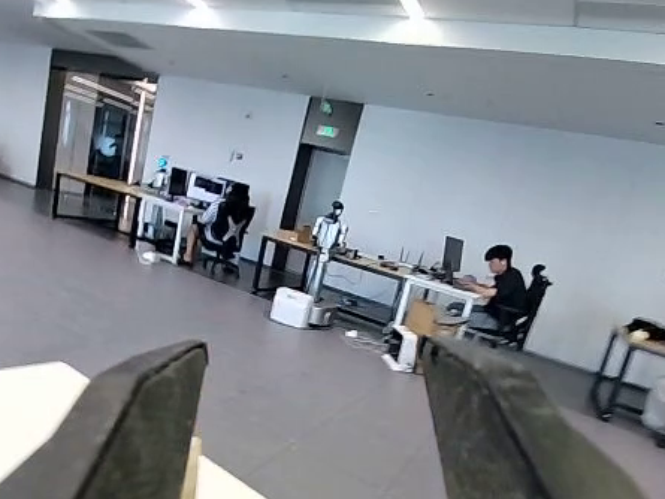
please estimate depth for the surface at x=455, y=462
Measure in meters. It's roughly 0.077 m from the lens.
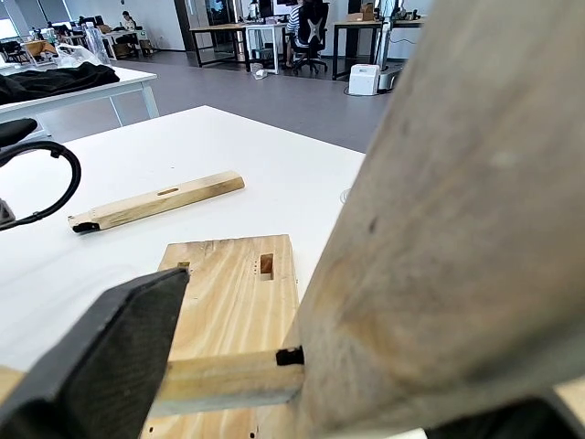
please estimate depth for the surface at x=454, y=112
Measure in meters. It's roughly 0.052 m from the lens.
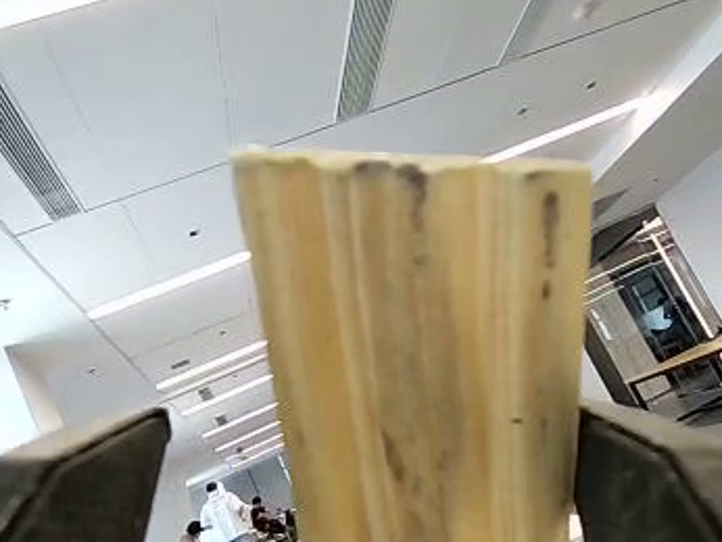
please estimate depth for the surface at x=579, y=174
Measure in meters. It's roughly 0.081 m from the lens.
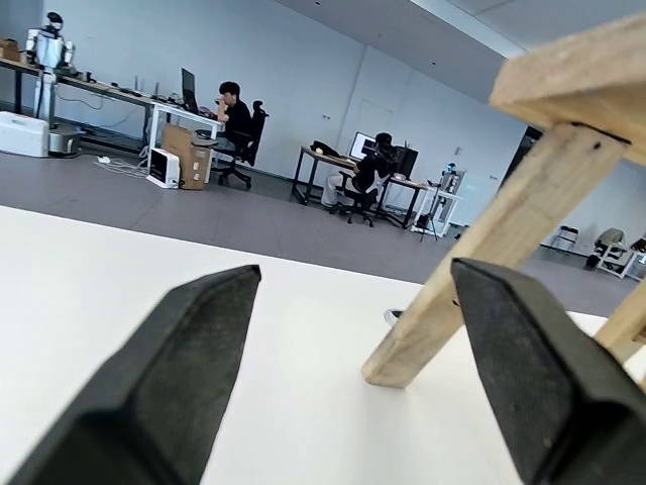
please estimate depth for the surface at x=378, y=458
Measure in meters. It's roughly 0.189 m from the lens.
